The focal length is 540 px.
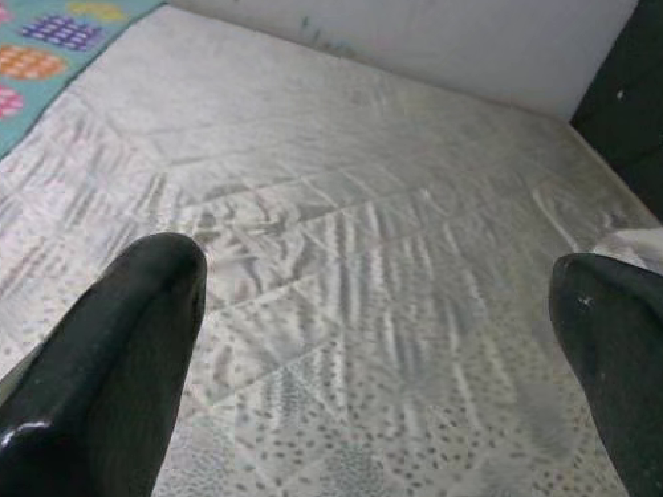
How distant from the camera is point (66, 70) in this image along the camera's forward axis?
928mm

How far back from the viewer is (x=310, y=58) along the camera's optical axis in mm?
1358

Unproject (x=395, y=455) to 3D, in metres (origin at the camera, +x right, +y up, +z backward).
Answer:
(0.062, -0.198, -0.518)

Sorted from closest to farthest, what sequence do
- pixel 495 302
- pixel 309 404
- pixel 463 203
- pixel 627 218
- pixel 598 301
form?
pixel 598 301 < pixel 309 404 < pixel 495 302 < pixel 463 203 < pixel 627 218

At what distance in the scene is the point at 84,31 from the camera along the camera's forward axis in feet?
3.496

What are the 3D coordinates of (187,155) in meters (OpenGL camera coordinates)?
(-0.220, 0.143, -0.833)

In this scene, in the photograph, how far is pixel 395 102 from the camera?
1294mm

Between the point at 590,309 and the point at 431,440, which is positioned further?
the point at 431,440

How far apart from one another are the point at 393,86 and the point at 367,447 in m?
1.068

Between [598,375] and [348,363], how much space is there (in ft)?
1.699

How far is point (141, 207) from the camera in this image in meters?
0.701

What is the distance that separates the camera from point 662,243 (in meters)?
0.855

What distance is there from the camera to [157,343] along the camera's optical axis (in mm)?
78

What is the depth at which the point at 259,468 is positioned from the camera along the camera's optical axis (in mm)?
468

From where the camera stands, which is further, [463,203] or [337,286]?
[463,203]

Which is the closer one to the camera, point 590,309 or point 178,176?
point 590,309

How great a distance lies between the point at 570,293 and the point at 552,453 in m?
0.564

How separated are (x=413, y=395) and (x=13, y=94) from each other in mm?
730

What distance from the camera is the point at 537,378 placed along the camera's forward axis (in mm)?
665

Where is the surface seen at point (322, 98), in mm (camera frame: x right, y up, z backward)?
(-17, 328, -1175)

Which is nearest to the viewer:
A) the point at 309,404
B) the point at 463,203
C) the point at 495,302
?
the point at 309,404

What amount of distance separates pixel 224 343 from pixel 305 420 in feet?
0.385

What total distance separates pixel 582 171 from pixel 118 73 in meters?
1.058
